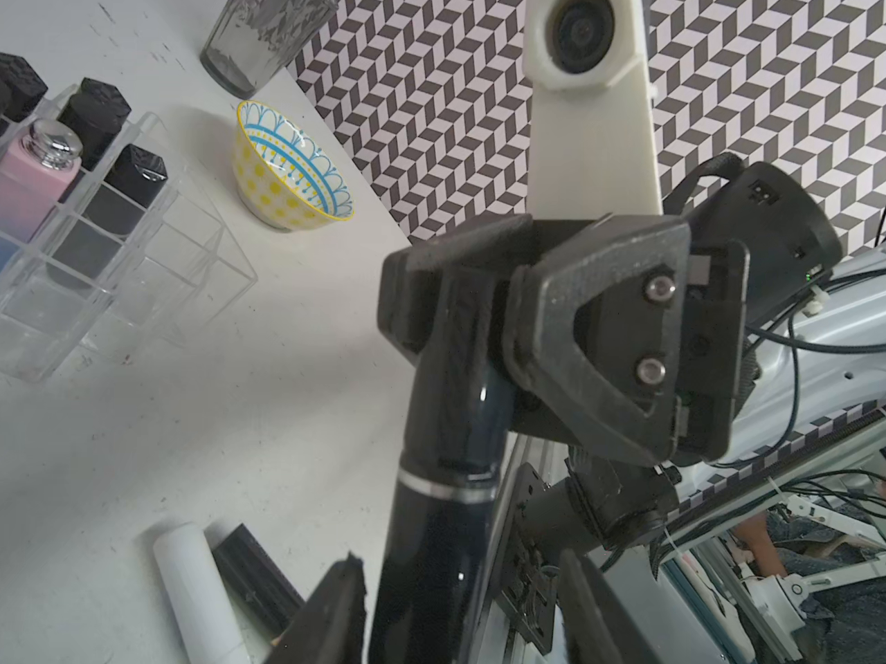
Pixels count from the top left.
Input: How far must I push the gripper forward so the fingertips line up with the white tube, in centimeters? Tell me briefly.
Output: Looks like 5 centimeters.
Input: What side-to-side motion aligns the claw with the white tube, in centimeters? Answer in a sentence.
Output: It's 10 centimeters to the left.
